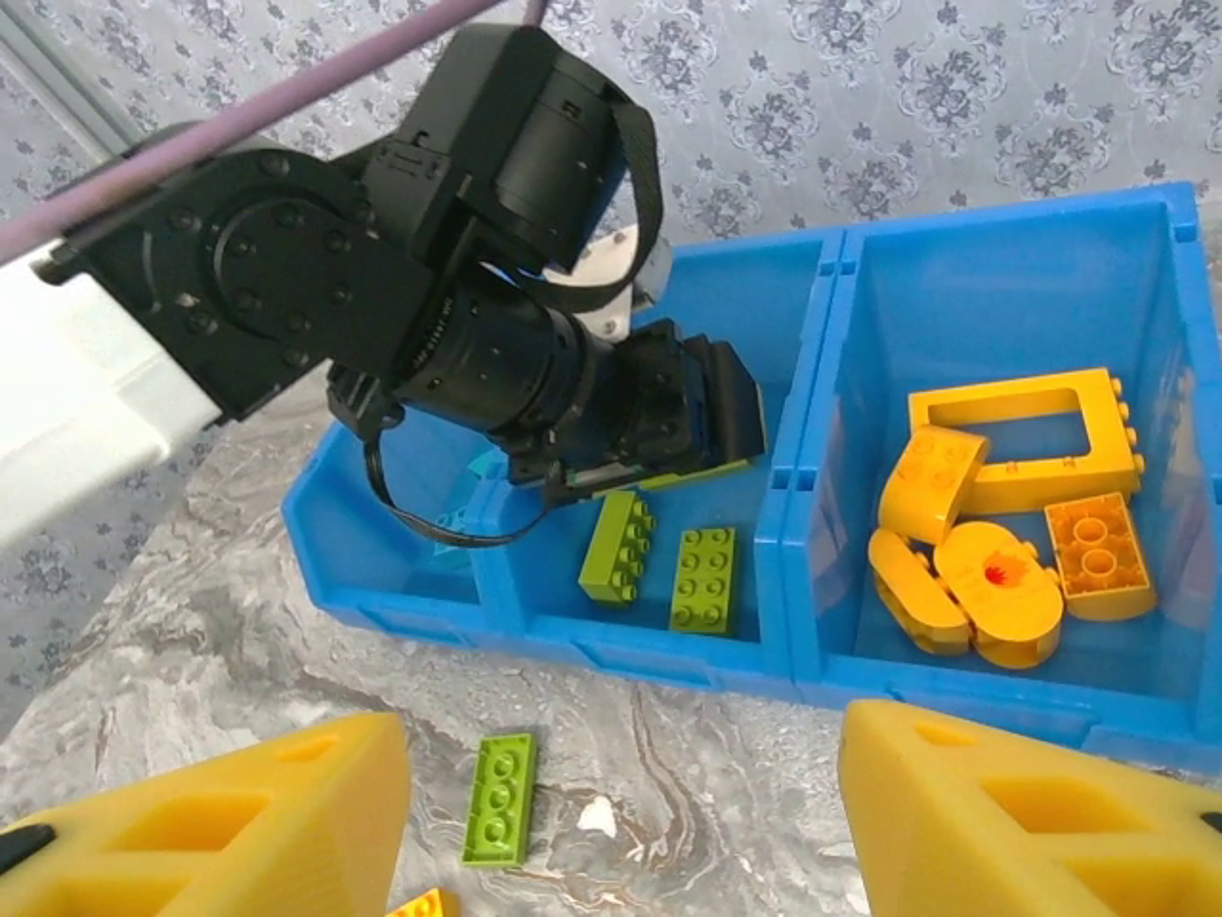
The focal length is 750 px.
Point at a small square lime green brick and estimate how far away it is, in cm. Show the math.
Location: (701, 597)
Edge pixels: (676, 578), (731, 581)
Apparent size = √((731 - 676)² + (581 - 578)²) = 55 px
Real size ≈ 3.0 cm
Distance = focal length × real size / apparent size = 750 × 3.0 / 55 = 40.9 cm
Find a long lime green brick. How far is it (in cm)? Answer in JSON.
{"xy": [499, 820], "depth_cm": 37.9}
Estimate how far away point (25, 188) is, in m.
0.650
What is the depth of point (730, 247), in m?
0.430
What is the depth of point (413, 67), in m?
0.572
